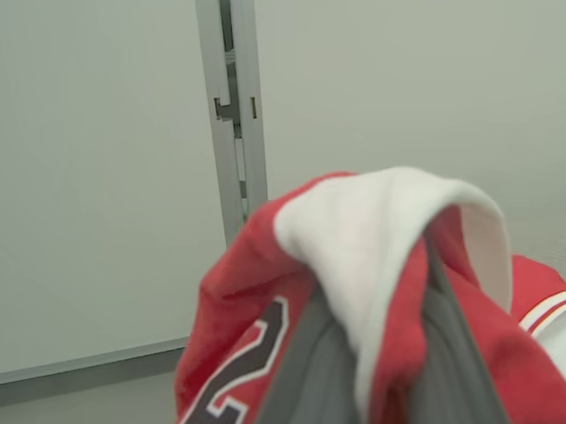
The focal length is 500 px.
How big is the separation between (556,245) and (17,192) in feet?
2.48

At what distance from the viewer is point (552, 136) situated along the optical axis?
91.8 cm

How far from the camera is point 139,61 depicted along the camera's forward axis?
2.485 ft

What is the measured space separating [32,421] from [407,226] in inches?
38.39

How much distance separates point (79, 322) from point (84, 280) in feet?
0.26

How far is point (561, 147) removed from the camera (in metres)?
0.93

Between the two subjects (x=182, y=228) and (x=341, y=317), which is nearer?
(x=341, y=317)

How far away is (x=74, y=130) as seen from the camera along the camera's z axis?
30.67 inches

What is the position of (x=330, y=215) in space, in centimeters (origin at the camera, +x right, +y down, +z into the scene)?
(0.8, 0.1, 8.7)

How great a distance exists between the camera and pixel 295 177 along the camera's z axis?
0.86 m

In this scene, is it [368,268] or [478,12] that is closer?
[368,268]

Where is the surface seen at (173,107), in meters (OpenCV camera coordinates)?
(-0.168, -0.163, 0.789)

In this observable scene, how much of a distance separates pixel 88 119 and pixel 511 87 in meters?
0.72

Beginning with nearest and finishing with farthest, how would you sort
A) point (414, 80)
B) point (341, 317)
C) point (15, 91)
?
1. point (341, 317)
2. point (15, 91)
3. point (414, 80)

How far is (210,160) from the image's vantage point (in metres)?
0.83

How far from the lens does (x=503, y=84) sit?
858 mm

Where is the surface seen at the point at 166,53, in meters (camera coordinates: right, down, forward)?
(-0.172, -0.238, 0.759)

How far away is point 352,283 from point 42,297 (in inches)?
34.97

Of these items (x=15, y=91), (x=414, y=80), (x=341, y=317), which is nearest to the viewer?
(x=341, y=317)

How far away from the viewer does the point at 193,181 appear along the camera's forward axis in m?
0.84

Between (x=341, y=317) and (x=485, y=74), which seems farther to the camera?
(x=485, y=74)

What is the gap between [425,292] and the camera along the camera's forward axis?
0.253 feet
